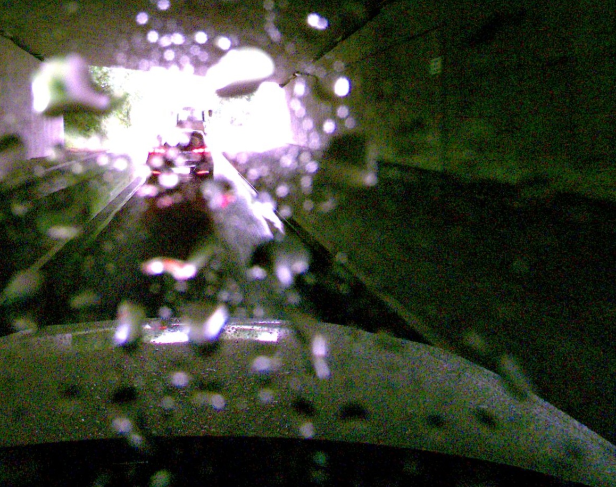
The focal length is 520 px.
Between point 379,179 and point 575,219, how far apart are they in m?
5.43

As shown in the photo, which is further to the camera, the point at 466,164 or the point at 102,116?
the point at 102,116

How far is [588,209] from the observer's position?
8.87 metres

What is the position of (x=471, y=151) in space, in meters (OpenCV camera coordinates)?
(3.64, -2.20, 13.20)

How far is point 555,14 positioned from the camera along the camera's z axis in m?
9.83

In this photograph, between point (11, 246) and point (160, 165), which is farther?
point (160, 165)

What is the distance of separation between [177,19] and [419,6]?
8.87 metres

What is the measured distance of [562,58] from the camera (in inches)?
390

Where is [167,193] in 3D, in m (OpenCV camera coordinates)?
(-3.28, -1.07, 11.80)

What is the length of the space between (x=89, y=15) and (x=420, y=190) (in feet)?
43.4

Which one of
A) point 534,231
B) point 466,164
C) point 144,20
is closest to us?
point 534,231

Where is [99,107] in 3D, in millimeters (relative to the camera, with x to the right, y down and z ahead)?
(-14860, -9180, 33983)

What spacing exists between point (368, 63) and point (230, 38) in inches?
256

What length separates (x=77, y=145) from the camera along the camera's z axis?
30795 mm

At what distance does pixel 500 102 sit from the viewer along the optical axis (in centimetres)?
1180

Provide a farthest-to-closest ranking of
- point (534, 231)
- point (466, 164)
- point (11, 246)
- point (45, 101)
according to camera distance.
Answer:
point (45, 101) > point (466, 164) > point (534, 231) > point (11, 246)

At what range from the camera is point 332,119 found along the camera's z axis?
2432cm

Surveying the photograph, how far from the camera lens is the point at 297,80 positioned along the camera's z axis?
3080cm

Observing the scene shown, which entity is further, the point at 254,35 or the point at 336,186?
the point at 254,35

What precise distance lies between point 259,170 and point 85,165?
786 cm

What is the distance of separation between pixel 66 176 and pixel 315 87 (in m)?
15.5

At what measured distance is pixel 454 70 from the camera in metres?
13.4

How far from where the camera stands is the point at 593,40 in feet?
30.0
